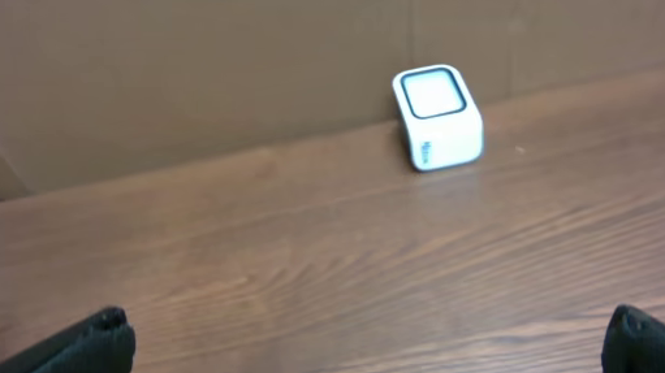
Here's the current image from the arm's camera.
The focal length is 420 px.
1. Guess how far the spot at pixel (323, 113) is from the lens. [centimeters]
64.7 cm
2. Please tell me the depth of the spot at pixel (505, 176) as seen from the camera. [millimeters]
509 mm
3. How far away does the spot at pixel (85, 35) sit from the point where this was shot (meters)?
0.551 m
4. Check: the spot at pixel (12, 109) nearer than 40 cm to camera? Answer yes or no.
no
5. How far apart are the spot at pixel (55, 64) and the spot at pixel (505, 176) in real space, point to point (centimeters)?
60.8 cm
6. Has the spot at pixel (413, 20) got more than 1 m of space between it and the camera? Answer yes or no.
no
